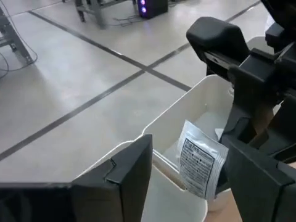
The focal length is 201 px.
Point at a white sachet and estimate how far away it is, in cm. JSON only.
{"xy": [198, 161], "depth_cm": 10.9}
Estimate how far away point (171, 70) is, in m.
2.13
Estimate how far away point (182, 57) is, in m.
2.33
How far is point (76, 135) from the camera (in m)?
1.54
